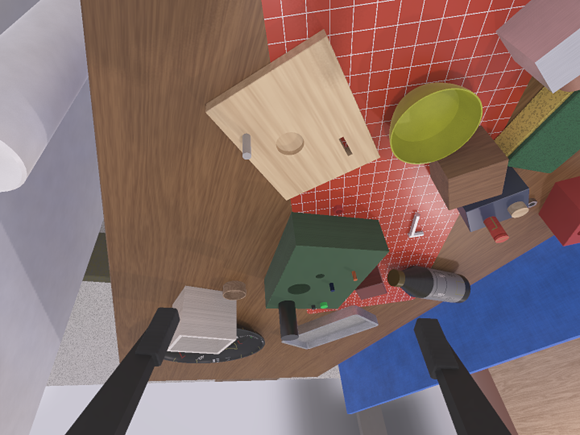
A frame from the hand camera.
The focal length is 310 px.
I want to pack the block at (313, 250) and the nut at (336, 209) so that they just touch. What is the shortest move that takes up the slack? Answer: Around 1.0 cm.
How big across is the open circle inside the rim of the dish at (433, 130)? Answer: Around 8.2 cm.
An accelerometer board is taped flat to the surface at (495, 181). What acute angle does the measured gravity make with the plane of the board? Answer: Around 90°.
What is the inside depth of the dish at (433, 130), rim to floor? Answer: Around 2.6 cm.
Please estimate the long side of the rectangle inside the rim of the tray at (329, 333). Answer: Around 20.9 cm.
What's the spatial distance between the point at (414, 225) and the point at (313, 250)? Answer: Around 17.0 cm.
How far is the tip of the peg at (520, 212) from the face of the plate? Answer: Around 1.0 cm.
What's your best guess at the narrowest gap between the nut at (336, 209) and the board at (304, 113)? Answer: Around 6.1 cm.
